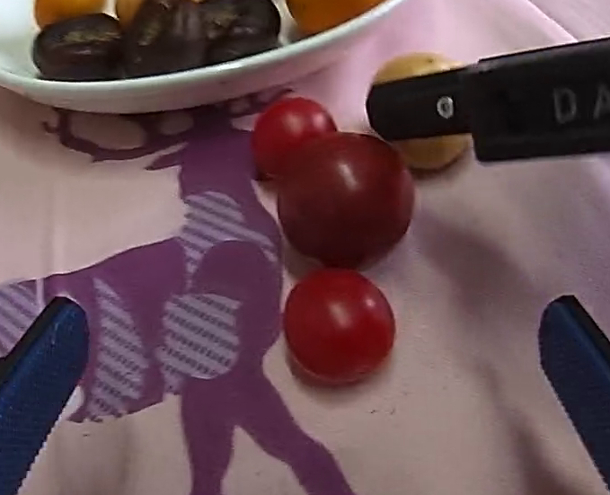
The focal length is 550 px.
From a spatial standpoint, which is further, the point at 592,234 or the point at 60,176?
the point at 60,176

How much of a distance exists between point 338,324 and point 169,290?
2.41 inches

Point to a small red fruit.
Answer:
[288,133]

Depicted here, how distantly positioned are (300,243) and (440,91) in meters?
0.06

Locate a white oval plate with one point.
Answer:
[16, 75]

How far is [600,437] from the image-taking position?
84 mm

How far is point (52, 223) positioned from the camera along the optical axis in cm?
19.0

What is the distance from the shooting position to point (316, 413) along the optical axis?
0.15 meters

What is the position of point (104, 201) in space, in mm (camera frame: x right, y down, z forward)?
(-74, -15, 195)

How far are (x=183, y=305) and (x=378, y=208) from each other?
0.220ft

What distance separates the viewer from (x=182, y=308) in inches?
6.61

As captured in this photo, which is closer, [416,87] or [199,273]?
[416,87]

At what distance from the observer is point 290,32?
24.1cm

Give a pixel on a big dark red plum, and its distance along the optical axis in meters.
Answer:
(347, 198), 0.149 meters

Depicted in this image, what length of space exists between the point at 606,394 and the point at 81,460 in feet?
0.43

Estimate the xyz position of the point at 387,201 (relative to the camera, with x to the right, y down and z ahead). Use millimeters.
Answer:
(23, -13, 153)

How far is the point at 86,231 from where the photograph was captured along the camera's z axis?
18.7 cm

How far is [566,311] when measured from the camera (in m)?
0.10

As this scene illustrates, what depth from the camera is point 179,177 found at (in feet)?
0.66

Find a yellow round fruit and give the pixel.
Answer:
(432,147)

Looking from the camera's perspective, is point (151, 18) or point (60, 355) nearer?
point (60, 355)
